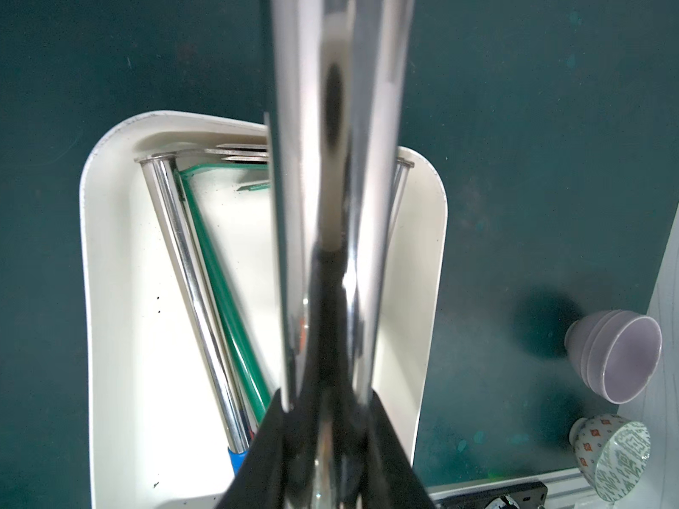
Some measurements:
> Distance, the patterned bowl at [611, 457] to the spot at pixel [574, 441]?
41mm.
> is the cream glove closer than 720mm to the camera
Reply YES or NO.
Not in frame.
